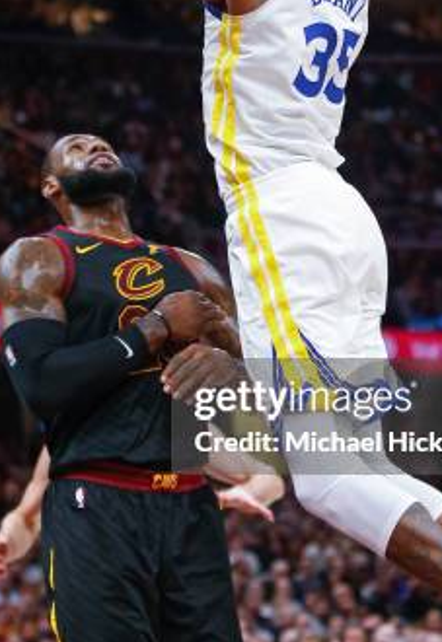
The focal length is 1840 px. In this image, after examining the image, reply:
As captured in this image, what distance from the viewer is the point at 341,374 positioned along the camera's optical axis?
4890 millimetres

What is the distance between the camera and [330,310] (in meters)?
4.96

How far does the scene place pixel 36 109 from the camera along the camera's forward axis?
29.3 metres

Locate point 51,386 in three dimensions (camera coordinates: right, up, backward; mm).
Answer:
(-473, -182, -5175)

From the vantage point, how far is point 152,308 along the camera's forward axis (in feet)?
18.0

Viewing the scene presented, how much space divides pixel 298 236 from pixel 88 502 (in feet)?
3.27

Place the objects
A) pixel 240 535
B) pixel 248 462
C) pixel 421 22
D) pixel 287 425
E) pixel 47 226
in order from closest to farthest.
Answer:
1. pixel 287 425
2. pixel 248 462
3. pixel 240 535
4. pixel 47 226
5. pixel 421 22

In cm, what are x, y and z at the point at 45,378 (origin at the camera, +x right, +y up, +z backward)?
(-49, -16, -519)

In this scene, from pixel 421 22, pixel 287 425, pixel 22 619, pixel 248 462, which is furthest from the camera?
pixel 421 22

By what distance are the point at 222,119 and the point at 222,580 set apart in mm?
1338

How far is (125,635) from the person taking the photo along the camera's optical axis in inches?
203

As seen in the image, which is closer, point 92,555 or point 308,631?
point 92,555

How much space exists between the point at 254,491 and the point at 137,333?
2.95 ft

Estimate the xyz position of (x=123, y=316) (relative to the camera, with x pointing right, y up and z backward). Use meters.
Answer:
(-0.29, 0.01, -5.47)

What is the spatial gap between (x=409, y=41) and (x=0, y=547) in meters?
27.9

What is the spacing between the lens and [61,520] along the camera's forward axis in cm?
533

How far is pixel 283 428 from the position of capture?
16.2ft

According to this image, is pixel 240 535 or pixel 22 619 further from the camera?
pixel 240 535

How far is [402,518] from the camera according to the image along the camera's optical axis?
15.3 feet

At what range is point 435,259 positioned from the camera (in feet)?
96.0

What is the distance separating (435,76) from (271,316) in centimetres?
2873

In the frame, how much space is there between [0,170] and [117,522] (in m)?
22.0
